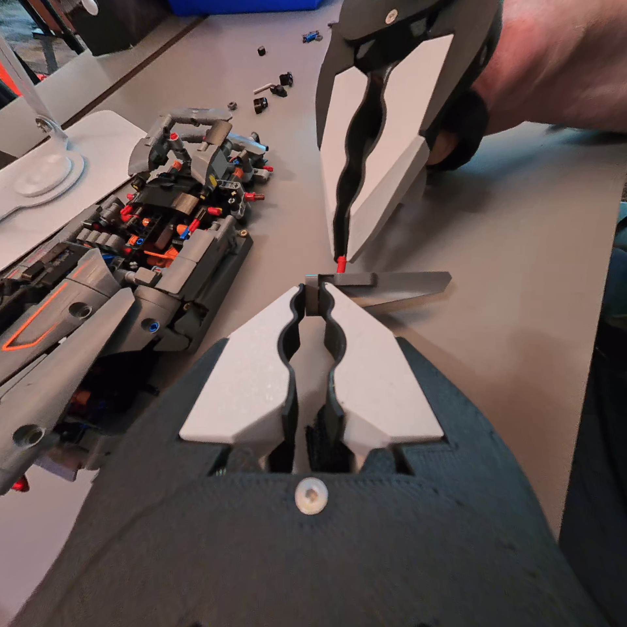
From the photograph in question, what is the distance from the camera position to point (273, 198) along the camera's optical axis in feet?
0.780

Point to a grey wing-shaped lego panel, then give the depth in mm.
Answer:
[400, 283], 153 mm

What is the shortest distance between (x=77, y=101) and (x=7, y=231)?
0.248m

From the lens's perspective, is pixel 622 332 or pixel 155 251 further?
pixel 155 251

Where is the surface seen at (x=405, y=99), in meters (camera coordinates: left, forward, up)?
(-0.042, 0.122, 0.099)

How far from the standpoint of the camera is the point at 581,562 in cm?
11.7

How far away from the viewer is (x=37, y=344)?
12.2cm

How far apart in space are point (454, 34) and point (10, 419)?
241 millimetres

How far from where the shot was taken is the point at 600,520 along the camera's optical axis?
0.400ft

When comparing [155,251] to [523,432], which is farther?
[155,251]

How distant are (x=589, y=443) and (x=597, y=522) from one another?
1.42 inches

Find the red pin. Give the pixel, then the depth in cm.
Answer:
(340, 264), 14.8 cm

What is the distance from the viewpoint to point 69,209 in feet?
0.874

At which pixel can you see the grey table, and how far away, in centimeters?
(475, 339), 16.1 centimeters

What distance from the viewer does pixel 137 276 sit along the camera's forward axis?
5.93 inches

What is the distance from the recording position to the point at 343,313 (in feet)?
0.354

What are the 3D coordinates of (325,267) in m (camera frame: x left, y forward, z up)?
(-0.009, 0.199, 0.035)

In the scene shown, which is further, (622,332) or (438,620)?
(622,332)

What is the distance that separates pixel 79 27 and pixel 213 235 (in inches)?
21.13

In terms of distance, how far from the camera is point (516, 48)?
0.426ft
